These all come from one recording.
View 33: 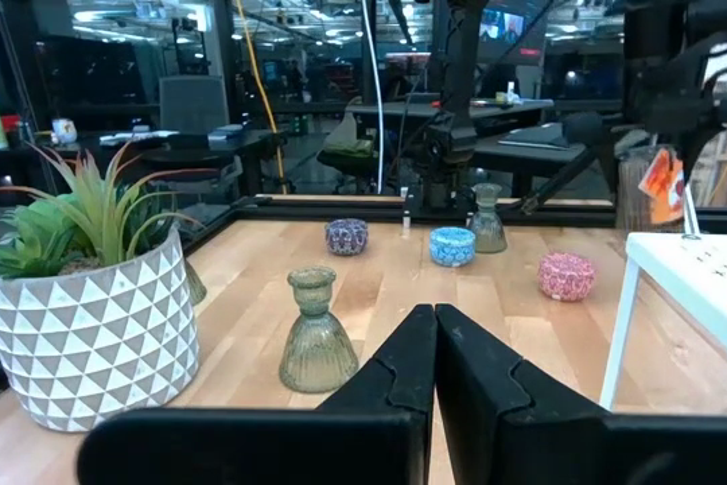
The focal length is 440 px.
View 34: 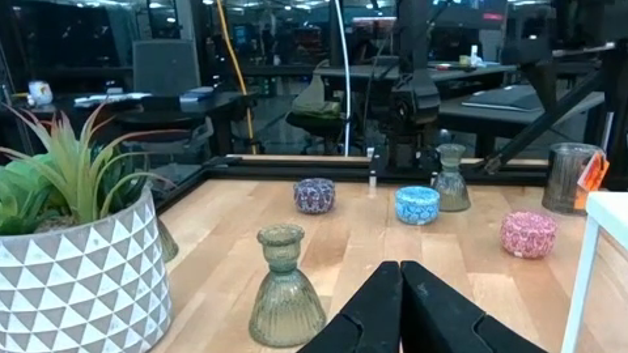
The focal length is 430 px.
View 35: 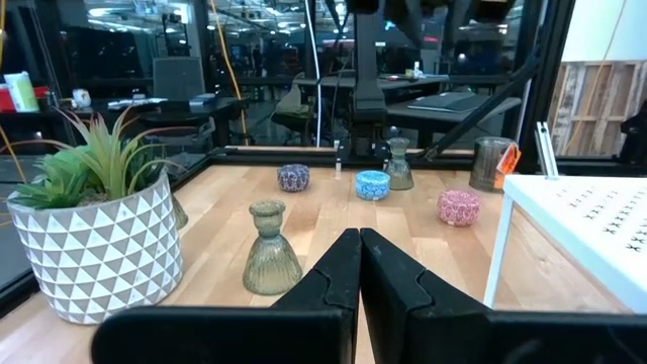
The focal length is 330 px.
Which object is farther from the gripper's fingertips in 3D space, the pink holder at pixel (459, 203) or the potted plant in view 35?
the pink holder
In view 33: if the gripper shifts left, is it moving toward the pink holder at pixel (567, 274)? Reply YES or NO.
NO
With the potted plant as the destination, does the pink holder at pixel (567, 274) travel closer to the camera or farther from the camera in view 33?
closer
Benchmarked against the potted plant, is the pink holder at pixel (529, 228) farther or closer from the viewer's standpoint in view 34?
farther
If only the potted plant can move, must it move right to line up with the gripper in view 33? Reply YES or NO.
YES
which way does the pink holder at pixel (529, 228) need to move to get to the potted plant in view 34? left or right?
left
